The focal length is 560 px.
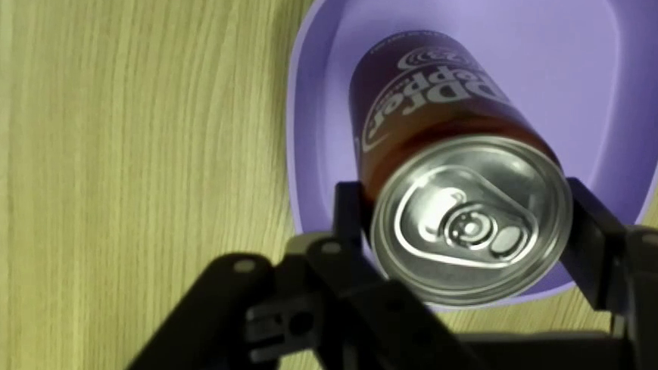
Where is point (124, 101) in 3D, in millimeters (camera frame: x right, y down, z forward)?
(-93, -38, 256)

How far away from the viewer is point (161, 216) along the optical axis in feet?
0.928

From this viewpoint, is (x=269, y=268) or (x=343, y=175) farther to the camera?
(x=343, y=175)

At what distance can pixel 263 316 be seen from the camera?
0.115 m

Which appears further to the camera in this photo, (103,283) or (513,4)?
(103,283)

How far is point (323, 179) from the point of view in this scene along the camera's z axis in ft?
0.920

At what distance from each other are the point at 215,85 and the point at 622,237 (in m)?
0.187

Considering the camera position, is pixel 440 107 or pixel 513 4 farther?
pixel 513 4

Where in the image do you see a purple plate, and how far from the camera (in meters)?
[571,52], 0.267 meters

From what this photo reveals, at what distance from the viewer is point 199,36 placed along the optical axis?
0.812 feet

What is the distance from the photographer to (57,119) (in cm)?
25.6

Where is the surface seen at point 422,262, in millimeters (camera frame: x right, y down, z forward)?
(26, 21, 152)

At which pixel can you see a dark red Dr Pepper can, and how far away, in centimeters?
(431, 94), 16.4 centimeters

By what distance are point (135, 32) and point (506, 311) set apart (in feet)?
0.848

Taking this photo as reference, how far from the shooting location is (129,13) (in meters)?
0.241

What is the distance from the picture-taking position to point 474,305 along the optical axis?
0.157 m

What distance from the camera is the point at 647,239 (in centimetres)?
12.3

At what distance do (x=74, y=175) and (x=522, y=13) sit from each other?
0.740 feet

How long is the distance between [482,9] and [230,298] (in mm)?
201
